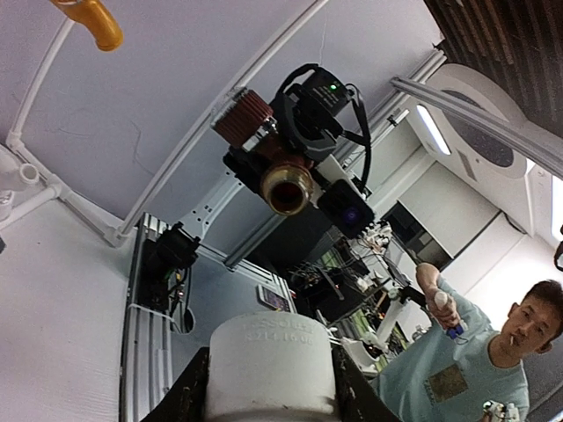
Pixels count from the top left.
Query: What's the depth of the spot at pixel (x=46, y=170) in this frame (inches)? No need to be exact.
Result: It's 22 in away.
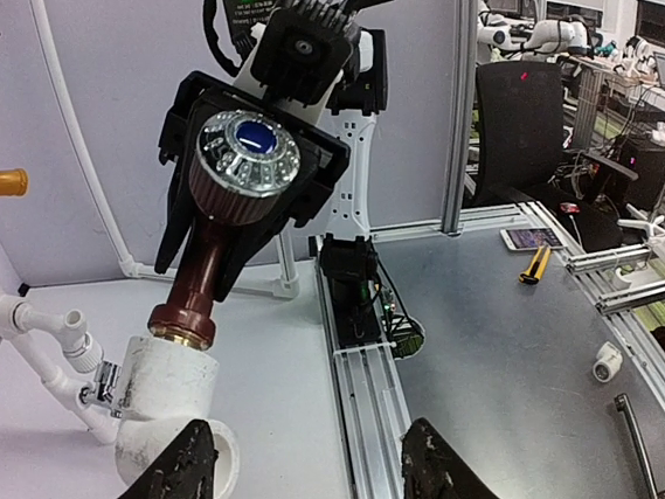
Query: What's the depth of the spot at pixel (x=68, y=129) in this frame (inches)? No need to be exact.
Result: It's 23 in away.
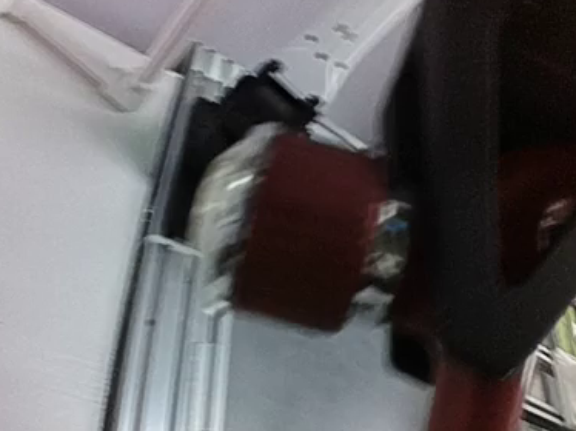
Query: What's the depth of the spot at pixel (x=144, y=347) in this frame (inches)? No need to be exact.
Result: It's 16 in away.
